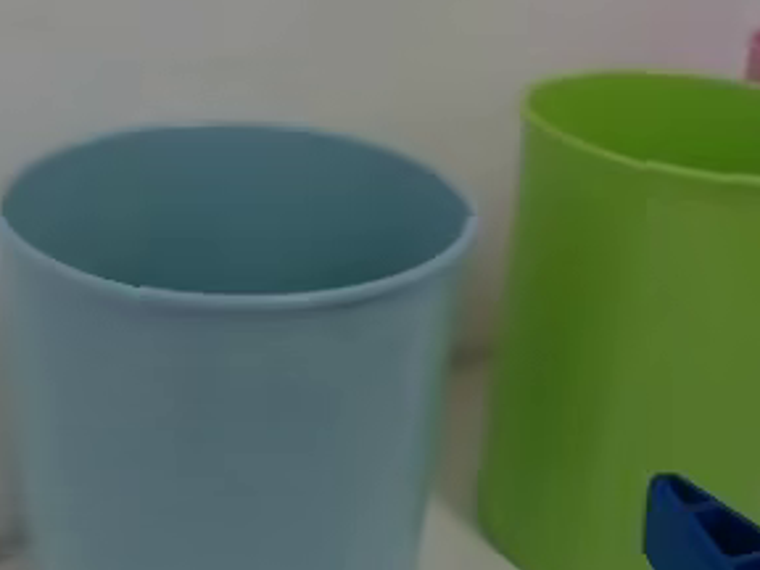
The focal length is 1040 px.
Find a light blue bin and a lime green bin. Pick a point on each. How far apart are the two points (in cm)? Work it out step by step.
Light blue bin: at (230, 468), depth ≈ 31.1 cm
Lime green bin: at (676, 336), depth ≈ 42.5 cm
Offset in the image plane ≈ 18.2 cm
Depth offset = 42.5 - 31.1 = 11.4 cm
Straight-line distance = √(offset in the image plane² + depth offset²) = √(18.2² + 11.4²) = 21.5 cm
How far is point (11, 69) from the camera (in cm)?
42.6
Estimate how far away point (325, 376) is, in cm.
30.3
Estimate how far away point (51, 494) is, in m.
0.343
